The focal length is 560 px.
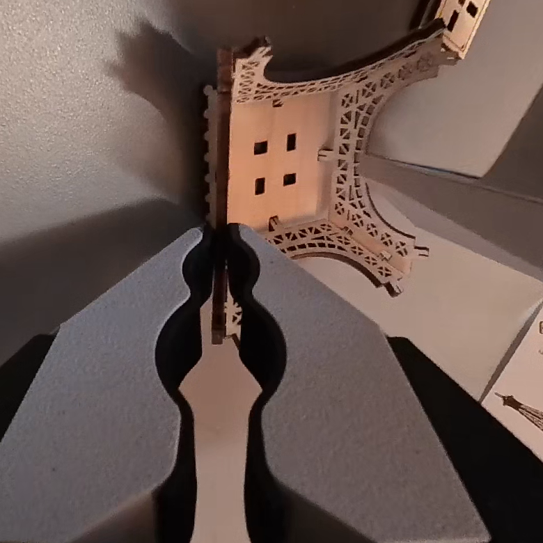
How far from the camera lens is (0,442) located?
0.07 m

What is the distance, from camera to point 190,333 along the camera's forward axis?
4.16 inches

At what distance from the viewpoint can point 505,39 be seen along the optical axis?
21.2cm

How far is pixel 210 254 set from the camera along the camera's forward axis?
124 mm
